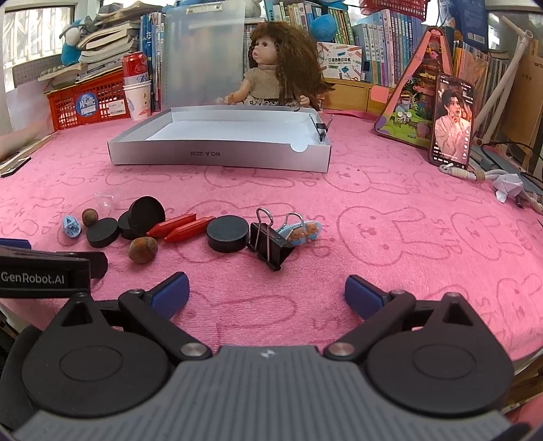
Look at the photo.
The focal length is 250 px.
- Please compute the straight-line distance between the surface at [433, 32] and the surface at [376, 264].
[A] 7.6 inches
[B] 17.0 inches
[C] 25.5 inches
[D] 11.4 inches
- B
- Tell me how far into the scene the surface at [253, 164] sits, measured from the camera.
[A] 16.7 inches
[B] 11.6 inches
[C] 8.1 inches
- B
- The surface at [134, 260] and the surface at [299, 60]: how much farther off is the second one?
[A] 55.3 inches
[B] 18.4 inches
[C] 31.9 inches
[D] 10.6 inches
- D
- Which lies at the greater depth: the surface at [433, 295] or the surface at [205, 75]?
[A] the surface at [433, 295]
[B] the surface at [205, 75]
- B
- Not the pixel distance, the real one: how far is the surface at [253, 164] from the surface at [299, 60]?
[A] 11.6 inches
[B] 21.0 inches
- A
